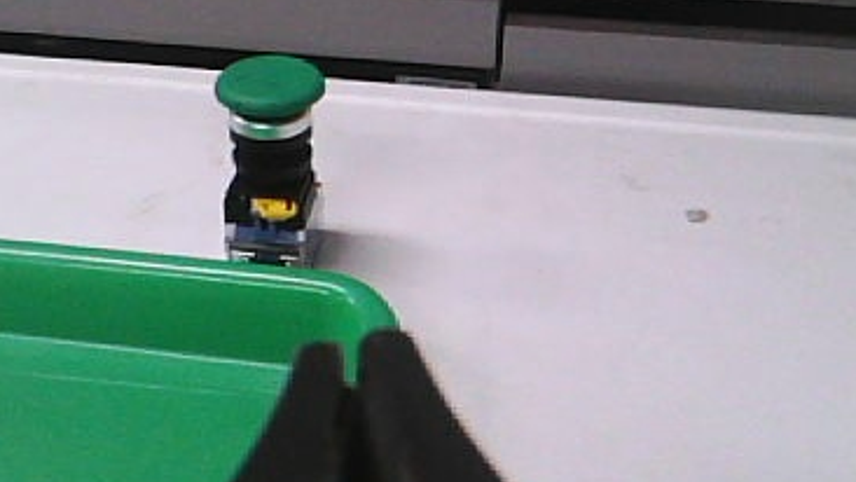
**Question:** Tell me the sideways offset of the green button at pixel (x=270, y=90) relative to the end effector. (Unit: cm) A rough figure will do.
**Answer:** Should be 3 cm left.

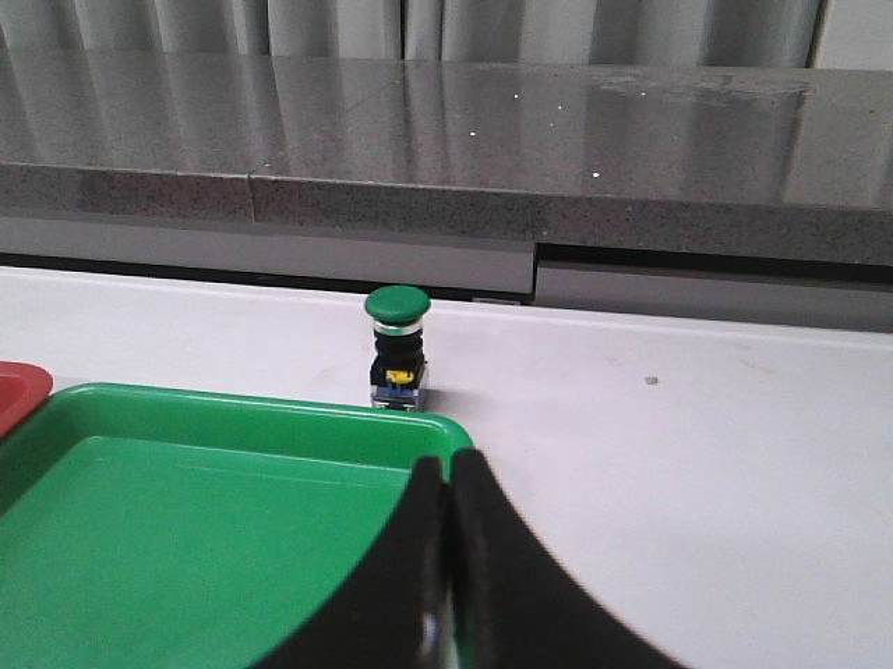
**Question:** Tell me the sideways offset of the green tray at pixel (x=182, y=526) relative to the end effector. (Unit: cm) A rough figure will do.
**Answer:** Should be 13 cm left.

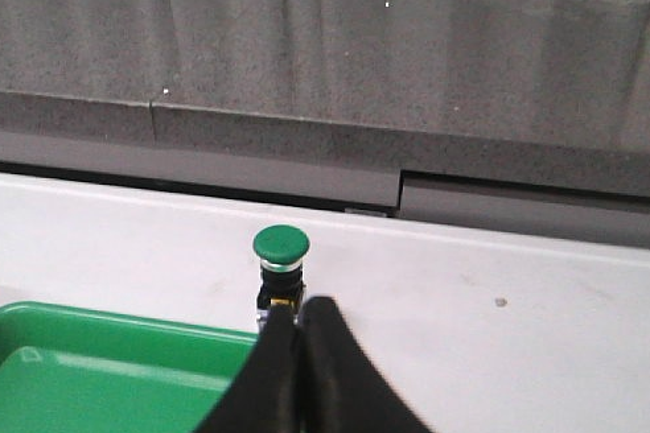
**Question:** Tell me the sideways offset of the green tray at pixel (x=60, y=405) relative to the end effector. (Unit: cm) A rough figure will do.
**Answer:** Should be 15 cm left.

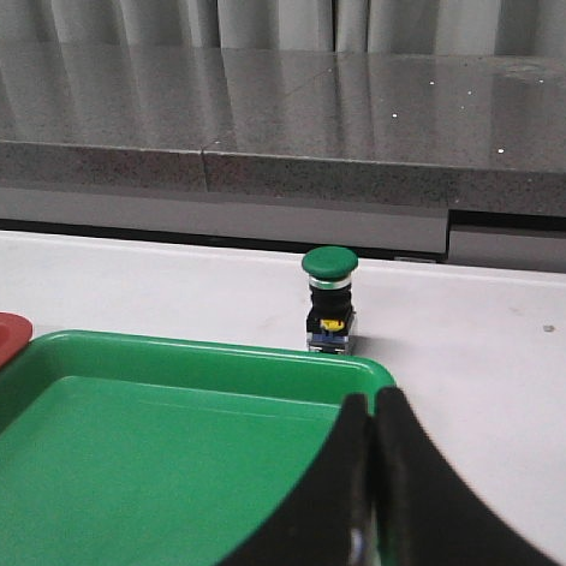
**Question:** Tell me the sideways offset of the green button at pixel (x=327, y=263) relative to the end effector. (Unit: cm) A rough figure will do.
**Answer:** Should be 3 cm left.

